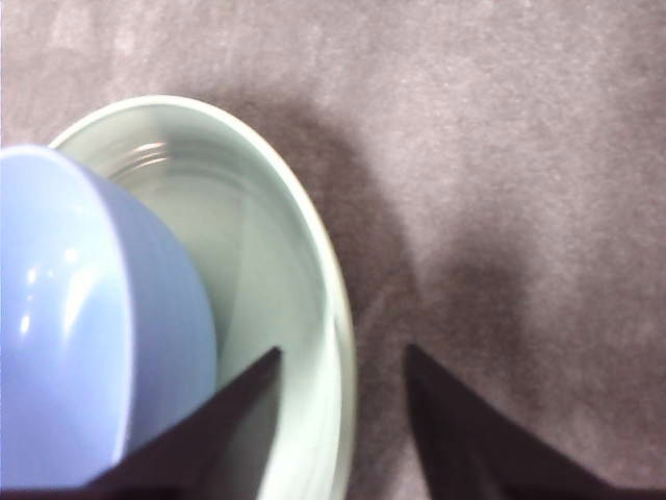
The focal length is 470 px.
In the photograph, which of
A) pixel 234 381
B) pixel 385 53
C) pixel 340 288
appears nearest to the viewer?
pixel 234 381

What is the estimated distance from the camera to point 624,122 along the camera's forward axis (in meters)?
0.120

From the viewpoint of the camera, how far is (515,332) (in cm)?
12.4

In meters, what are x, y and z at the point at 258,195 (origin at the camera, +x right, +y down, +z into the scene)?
(-0.028, -0.018, 0.160)

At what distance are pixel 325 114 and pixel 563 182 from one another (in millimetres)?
82

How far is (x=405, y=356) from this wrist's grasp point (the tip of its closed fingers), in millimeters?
16

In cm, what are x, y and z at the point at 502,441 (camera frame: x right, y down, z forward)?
(2.6, 3.2, 7.7)

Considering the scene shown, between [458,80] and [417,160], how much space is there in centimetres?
2.7

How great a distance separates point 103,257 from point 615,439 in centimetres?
17.1

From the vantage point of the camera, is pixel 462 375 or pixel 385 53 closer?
pixel 462 375

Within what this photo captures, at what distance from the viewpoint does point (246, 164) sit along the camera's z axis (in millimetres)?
164

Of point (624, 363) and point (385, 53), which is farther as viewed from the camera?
point (385, 53)

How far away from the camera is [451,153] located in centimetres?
14.1

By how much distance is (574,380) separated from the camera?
11.6 cm

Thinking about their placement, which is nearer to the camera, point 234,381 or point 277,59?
point 234,381

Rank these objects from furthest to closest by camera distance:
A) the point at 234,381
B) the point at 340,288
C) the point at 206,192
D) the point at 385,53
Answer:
the point at 206,192
the point at 385,53
the point at 340,288
the point at 234,381

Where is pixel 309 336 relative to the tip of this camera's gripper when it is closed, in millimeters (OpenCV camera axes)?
(-11, -3, 20)

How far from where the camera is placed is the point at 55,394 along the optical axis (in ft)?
0.586

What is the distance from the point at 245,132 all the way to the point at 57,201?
67 mm

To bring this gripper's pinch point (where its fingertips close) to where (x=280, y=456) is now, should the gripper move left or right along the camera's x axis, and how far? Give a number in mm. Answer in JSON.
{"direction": "left", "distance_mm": 19}

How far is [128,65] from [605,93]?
0.204m

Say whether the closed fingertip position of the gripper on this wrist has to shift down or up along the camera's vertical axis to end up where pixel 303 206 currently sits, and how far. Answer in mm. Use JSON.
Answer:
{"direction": "up", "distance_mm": 41}

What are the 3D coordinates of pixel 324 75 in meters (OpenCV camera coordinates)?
(-0.006, -0.062, 0.168)

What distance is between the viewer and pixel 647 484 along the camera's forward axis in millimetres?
105

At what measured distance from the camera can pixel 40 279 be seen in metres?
0.176

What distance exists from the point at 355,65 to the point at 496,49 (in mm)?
47

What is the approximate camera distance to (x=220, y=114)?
15.6 cm
